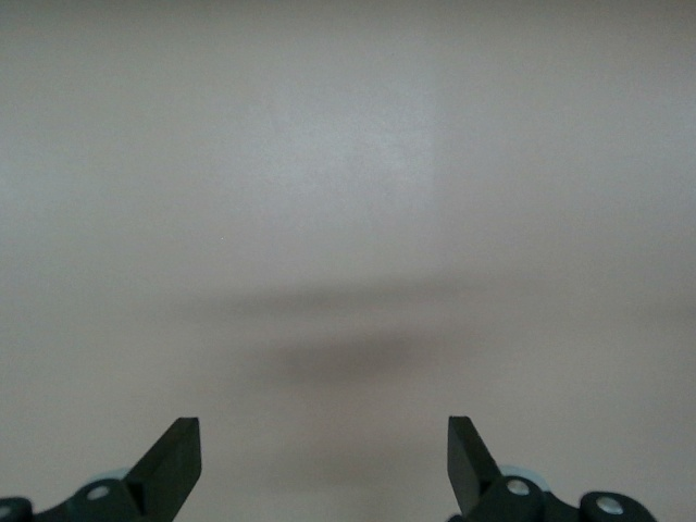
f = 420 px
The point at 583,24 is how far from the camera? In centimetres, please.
About 51 centimetres.
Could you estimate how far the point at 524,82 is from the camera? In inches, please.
20 inches or so.
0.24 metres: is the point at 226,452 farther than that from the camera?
Yes
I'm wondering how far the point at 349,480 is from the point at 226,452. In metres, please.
Around 0.17 metres.
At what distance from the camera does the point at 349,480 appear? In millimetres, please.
About 580 millimetres.
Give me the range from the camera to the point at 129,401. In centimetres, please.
The point at 129,401 sits about 56 centimetres away.
